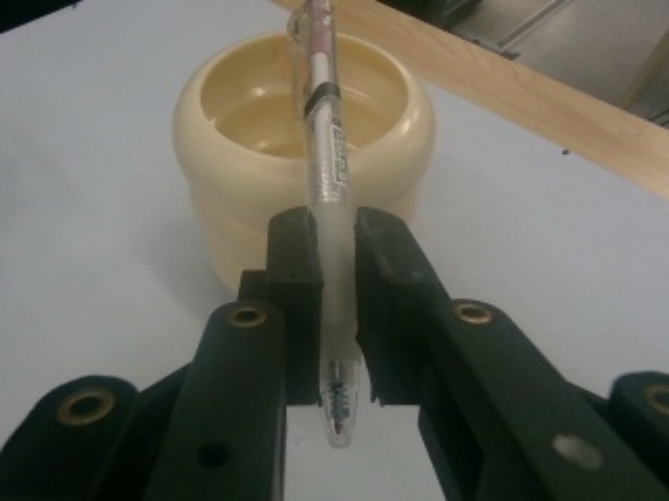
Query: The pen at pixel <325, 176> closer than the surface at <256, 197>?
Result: Yes
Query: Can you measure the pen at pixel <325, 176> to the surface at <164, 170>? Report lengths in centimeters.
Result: 20.3 centimeters
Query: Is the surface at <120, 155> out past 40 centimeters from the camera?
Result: No
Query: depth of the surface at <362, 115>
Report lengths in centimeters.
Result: 21.4 centimeters
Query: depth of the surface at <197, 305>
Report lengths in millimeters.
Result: 226 millimeters
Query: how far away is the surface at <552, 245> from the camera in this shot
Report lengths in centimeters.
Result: 26.6 centimeters
